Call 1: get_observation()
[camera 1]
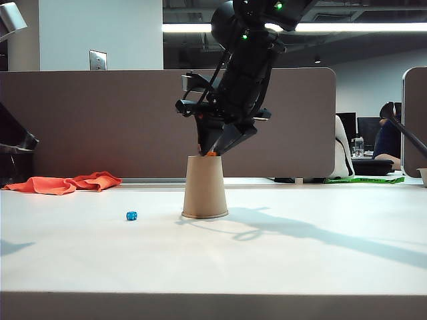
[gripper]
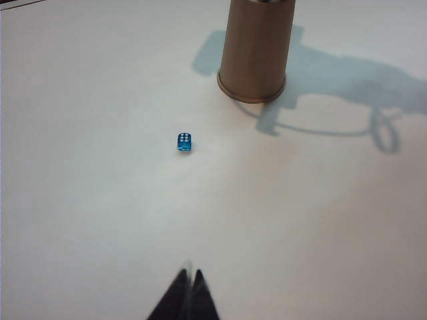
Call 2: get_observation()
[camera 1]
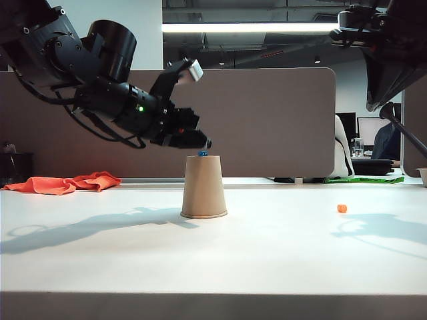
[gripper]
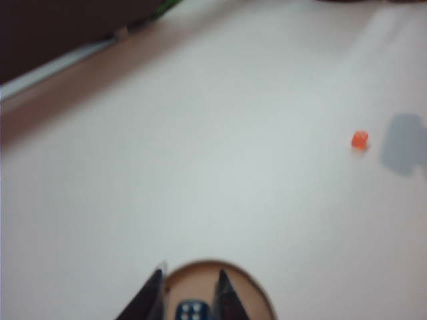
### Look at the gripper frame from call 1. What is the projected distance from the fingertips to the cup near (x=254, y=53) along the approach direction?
212 millimetres

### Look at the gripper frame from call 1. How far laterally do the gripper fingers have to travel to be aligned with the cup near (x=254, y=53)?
right by 39 millimetres

